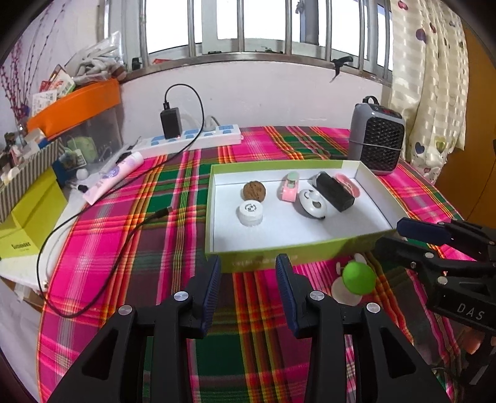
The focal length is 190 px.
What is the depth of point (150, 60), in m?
0.416
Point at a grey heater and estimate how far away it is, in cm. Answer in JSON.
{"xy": [377, 139], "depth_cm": 25.4}
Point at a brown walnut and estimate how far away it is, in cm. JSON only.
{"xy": [254, 190], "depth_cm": 23.1}
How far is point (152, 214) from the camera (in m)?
0.237
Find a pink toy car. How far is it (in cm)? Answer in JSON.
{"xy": [290, 186], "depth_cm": 24.3}
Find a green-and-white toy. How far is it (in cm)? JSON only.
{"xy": [356, 279], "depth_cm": 13.1}
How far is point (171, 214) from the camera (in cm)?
23.6
